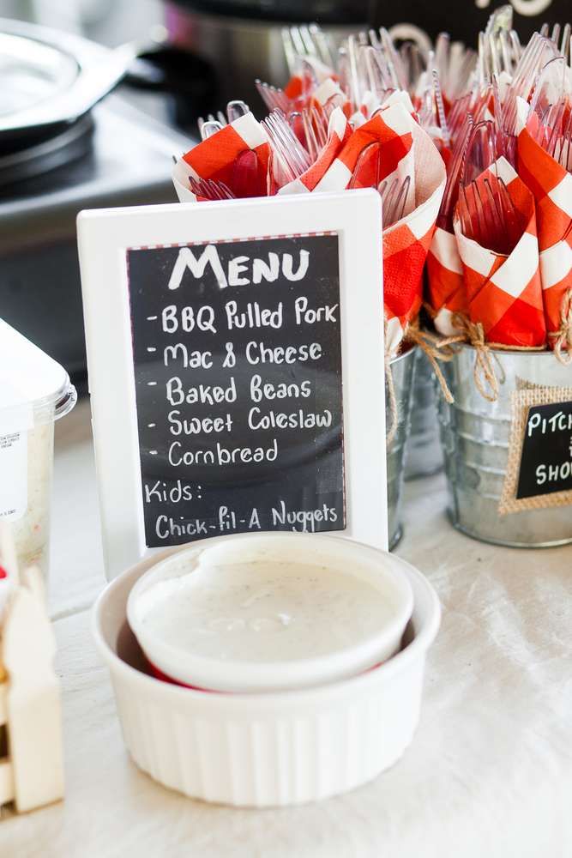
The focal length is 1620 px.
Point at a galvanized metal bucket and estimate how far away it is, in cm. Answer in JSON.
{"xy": [399, 438], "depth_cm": 107.0}
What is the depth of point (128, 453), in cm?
96.7
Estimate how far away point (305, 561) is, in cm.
92.6
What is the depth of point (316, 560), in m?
0.93
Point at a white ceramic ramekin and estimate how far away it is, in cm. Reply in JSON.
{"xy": [266, 722], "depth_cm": 83.2}
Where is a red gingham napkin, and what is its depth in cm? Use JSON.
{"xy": [411, 238], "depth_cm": 99.2}
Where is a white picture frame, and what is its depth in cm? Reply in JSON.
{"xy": [118, 347], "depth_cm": 94.9}
